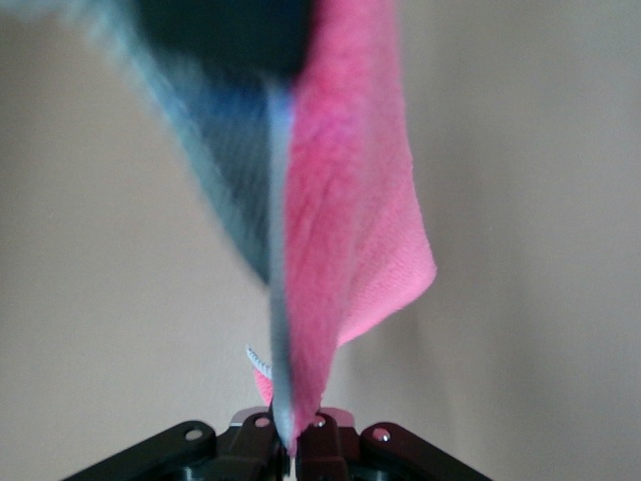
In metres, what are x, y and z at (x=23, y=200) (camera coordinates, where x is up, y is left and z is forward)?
(0.050, 0.343, 0.440)

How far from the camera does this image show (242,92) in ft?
0.657

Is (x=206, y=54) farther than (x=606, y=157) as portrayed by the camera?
No

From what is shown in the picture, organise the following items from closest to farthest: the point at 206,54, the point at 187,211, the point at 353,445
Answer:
the point at 353,445, the point at 206,54, the point at 187,211

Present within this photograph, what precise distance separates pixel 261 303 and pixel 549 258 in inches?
11.63

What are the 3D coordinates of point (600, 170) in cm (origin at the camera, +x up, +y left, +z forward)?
(7.8, -29.2, 40.6)

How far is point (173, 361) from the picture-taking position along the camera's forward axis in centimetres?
39.1

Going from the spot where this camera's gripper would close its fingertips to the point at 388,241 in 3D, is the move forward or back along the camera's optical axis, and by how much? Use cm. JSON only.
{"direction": "forward", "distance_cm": 4.2}

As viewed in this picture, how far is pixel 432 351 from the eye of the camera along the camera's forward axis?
37.8 centimetres

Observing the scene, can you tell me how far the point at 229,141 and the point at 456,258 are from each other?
27.7 centimetres

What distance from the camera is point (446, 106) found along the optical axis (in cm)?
43.2

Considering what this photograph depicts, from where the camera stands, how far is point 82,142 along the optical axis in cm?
45.0

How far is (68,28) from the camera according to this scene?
1.595 ft

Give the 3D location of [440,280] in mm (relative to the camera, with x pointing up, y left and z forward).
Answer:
(-36, -118, 392)

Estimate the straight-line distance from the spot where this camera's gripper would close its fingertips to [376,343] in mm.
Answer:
230

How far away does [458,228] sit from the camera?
40.2cm

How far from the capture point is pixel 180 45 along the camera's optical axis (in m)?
0.211

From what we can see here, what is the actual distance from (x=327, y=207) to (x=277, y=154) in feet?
0.119

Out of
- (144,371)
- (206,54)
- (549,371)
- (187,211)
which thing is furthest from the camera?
(187,211)

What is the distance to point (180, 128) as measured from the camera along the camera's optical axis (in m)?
0.224

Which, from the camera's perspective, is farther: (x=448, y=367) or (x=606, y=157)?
(x=606, y=157)

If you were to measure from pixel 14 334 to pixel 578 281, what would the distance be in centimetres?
58.4

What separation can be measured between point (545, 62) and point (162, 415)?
0.558 meters

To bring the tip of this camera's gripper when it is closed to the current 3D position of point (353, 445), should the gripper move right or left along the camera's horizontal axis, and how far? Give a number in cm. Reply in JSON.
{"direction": "right", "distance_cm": 1.9}

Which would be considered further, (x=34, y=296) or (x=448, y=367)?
(x=34, y=296)

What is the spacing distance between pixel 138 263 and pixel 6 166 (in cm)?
20.7

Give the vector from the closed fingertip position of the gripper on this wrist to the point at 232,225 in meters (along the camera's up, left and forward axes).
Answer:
(0.072, 0.037, 0.040)
